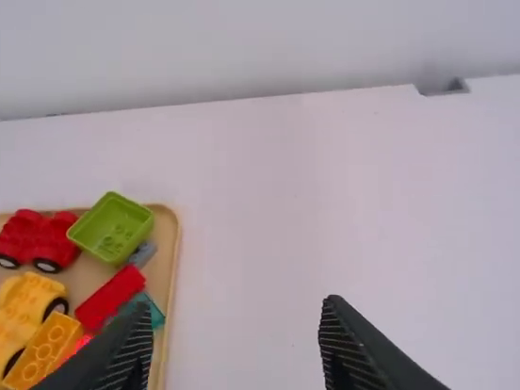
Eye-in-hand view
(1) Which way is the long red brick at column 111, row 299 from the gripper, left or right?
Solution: Left
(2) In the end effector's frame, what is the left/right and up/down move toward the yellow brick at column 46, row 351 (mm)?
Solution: Left 159 mm; down 189 mm
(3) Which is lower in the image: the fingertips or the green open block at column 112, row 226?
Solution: The fingertips
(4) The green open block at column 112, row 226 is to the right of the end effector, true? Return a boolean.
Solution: False
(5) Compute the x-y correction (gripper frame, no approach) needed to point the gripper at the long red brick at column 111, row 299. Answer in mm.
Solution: Left 109 mm; down 160 mm
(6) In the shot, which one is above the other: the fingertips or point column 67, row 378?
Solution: The fingertips
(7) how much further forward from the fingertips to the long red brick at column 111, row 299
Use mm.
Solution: 175 mm
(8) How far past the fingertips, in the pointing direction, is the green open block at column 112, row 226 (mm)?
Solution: 246 mm
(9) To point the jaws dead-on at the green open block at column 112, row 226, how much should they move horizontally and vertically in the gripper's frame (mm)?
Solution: Left 125 mm; down 130 mm
